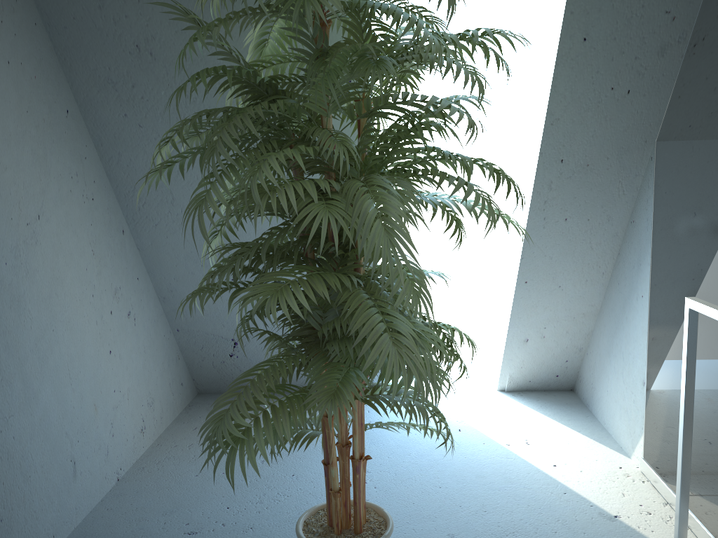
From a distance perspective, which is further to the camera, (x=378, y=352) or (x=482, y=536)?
(x=482, y=536)

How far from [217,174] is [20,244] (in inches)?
39.4

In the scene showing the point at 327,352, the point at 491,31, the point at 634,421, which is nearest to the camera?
the point at 491,31

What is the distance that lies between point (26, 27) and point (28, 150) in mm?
410

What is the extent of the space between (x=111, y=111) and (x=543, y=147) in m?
1.68

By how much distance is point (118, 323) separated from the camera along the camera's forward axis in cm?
269

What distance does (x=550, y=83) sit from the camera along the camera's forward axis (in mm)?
2282

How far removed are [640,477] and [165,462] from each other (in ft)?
6.74

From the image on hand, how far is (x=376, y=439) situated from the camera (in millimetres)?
3012

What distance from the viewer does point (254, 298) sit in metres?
1.29

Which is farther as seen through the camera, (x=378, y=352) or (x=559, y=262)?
(x=559, y=262)

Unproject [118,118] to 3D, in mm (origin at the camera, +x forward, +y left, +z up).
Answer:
(2414, 935, 587)

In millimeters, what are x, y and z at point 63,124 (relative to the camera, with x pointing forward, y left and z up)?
(2275, 1081, 530)

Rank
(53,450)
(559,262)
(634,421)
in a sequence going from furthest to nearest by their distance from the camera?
1. (559,262)
2. (634,421)
3. (53,450)

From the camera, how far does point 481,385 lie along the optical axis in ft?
12.2

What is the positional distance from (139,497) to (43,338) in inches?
32.1

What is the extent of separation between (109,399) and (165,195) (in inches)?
35.1

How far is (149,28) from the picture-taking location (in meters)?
2.16

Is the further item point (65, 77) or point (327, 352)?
point (65, 77)

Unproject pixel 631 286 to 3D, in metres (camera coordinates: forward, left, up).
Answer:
(2.69, -1.18, -0.07)

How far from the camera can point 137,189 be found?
2.66 metres

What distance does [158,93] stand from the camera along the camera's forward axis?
7.66 ft

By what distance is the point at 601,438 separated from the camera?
295 cm
